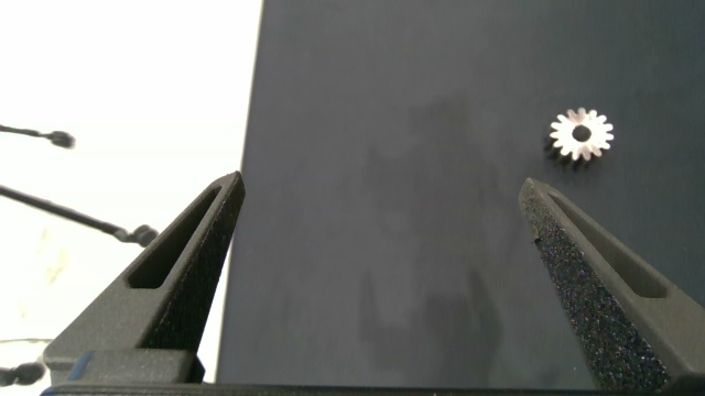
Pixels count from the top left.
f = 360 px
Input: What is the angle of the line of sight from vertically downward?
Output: Approx. 19°.
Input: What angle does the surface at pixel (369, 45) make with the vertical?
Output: Approx. 90°.
